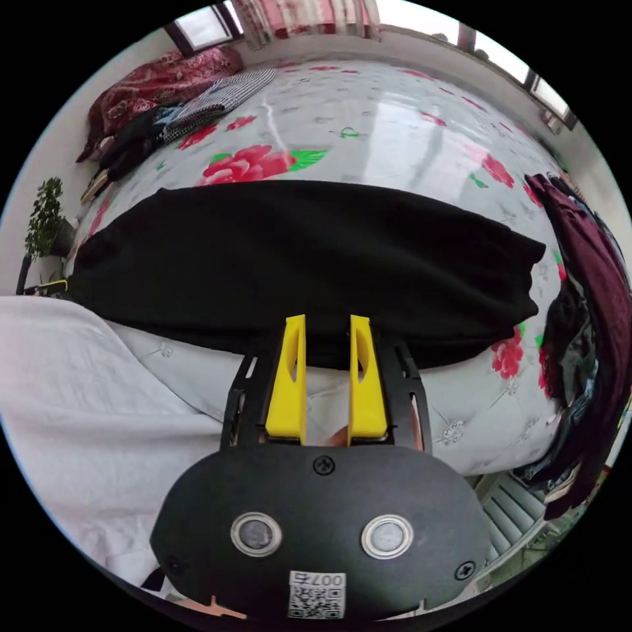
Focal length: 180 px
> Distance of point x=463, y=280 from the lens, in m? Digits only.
0.168
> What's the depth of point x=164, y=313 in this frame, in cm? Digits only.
19.5
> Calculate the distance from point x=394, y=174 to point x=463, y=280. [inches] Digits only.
7.0
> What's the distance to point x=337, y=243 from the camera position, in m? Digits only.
0.180
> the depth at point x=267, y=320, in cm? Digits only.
18.2
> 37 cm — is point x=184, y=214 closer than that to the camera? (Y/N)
Y
